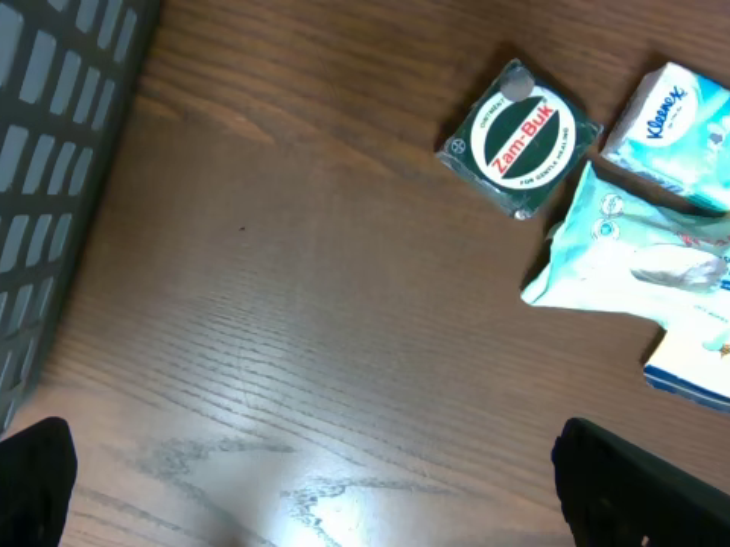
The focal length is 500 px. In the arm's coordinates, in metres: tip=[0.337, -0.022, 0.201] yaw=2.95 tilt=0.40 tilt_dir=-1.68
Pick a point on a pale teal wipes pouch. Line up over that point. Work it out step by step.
Pale teal wipes pouch: at (651, 263)
Spot straight below the gripper: (319, 308)
Gap right in the picture ≈ 0.175 m
Gap up in the picture ≈ 0.031 m
Picture right, in the arm's axes = (cos(yaw), sin(yaw)) = (cos(2.95), sin(2.95)) = (-0.982, 0.190)
Picture up, in the arm's axes = (-sin(yaw), cos(yaw)) = (-0.190, -0.982)
Move = gap right · picture right + gap up · picture up = 0.175 · (-0.982, 0.190) + 0.031 · (-0.190, -0.982) = (-0.178, 0.003) m
Goal = tip + move = (0.337, -0.022) + (-0.178, 0.003) = (0.159, -0.019) m
Length of the move = √((-0.178)² + 0.003²) = 0.178 m
Lined up already (within 0.02 m)? 0.178 ≥ 0.02, so no
